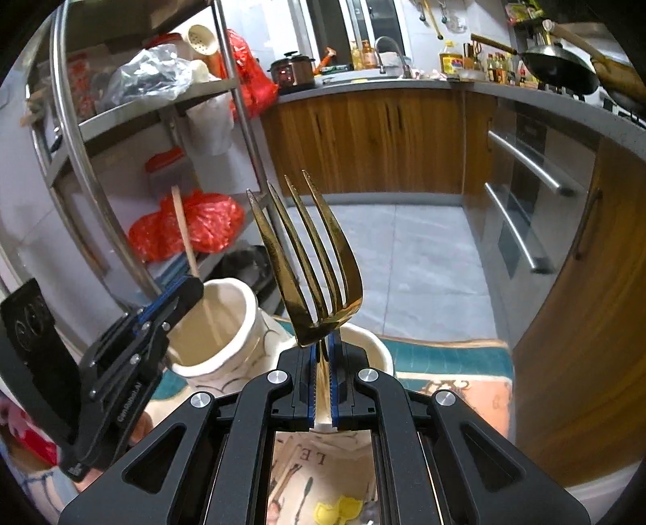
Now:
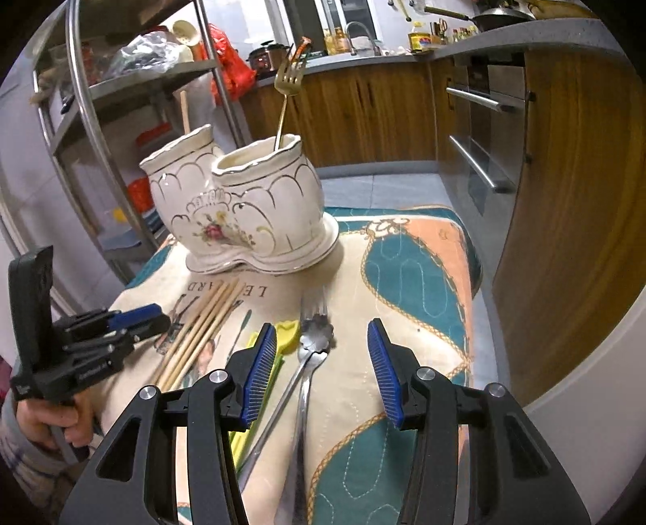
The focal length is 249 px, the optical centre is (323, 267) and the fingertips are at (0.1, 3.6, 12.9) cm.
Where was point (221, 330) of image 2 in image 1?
[283, 492]
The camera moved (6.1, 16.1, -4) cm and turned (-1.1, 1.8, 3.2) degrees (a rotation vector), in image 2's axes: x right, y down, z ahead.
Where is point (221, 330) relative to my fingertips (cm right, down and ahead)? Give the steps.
Same point in image 1: (283, 492)
Lens distortion: too large to triangulate
Estimated depth: about 20.7 cm
Right of the camera: about -9.3 cm
Down from the camera: about 5.8 cm
From the fingertips = (right, down, depth) - fingertips = (-9.3, 5.8, 20.7) - (0.1, 3.6, 12.9) = (-9.4, 2.2, 7.8) cm
Between the fingers? no
